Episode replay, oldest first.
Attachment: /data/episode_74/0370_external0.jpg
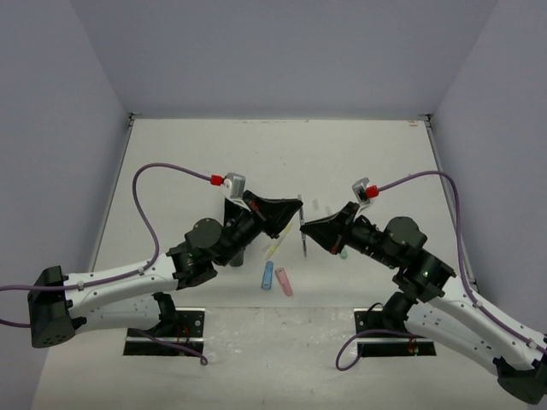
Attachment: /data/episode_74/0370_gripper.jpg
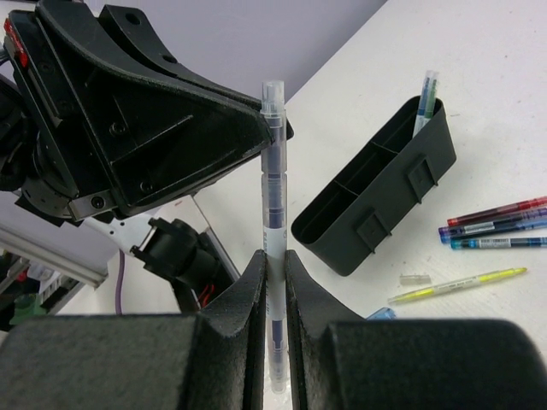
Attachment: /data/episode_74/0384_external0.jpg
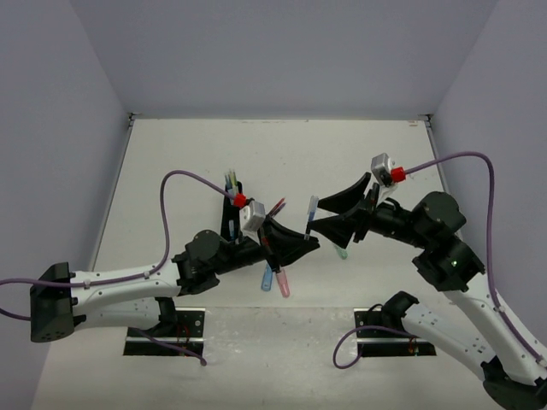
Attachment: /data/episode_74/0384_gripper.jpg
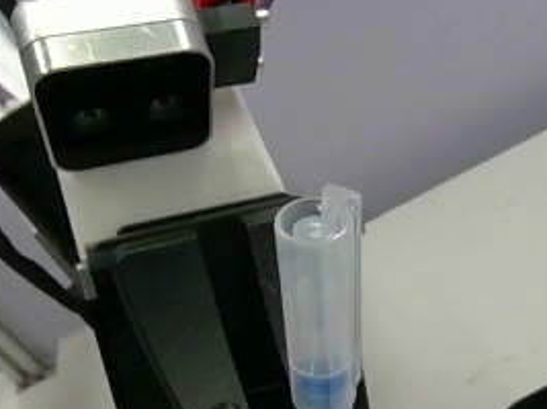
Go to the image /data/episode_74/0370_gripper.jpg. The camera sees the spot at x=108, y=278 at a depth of 78 cm.
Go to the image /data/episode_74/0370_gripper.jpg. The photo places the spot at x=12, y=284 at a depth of 126 cm.
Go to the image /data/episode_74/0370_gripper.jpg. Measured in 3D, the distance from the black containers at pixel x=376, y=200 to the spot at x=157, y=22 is 53 cm.
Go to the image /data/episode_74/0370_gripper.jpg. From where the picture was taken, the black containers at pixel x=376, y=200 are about 40 cm away.
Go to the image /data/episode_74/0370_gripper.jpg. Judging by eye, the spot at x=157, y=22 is 62 cm from the camera.
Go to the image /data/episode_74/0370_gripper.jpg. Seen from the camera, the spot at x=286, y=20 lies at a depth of 73 cm.
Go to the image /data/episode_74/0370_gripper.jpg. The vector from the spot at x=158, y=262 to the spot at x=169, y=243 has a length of 3 cm.
